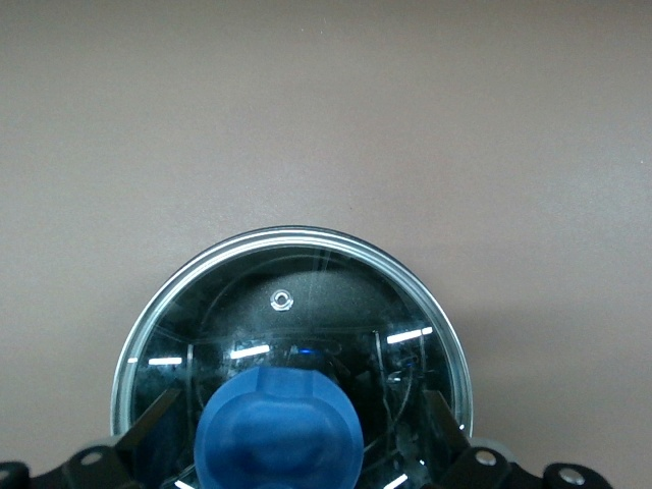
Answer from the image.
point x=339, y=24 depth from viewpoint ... 29 cm.
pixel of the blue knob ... x=278, y=433
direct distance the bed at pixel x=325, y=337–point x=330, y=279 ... Bed not found.
